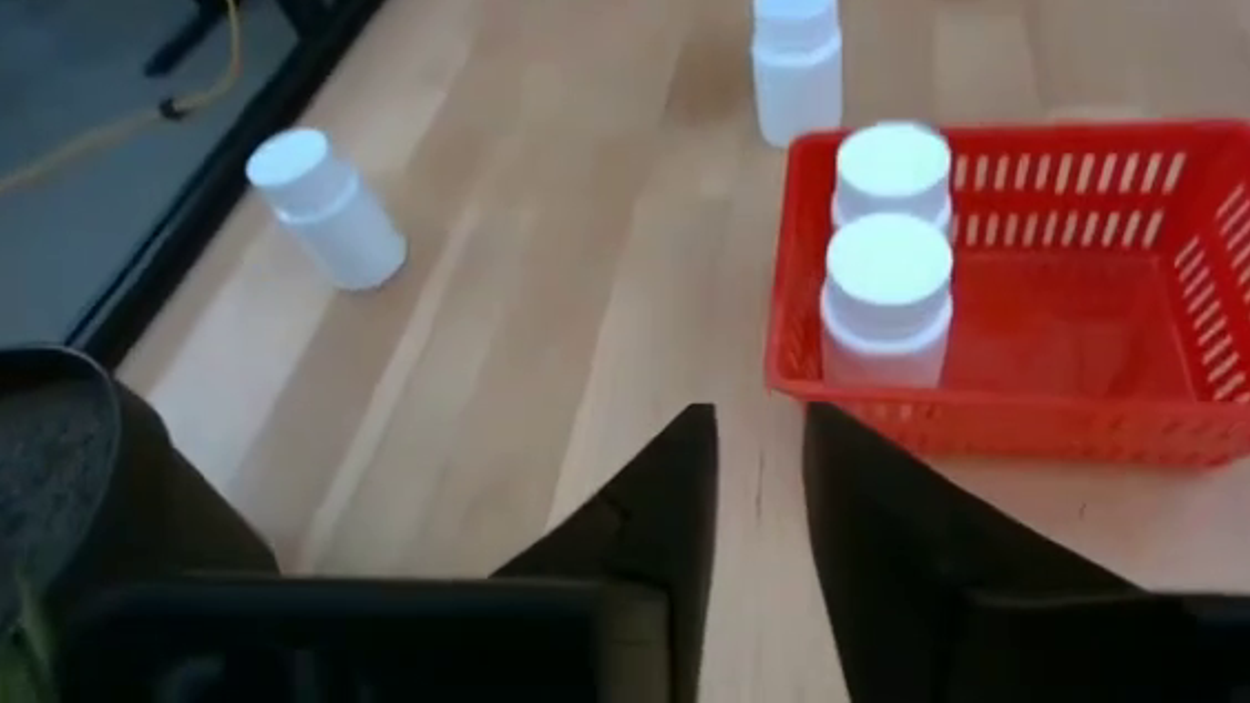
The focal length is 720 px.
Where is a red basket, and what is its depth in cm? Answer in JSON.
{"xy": [1155, 338], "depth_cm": 24.6}
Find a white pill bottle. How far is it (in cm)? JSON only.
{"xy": [794, 1], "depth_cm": 29.6}
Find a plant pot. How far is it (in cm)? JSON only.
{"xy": [91, 513], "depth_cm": 16.8}
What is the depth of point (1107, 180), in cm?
25.2
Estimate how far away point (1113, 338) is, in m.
0.249
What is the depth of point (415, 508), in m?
0.259
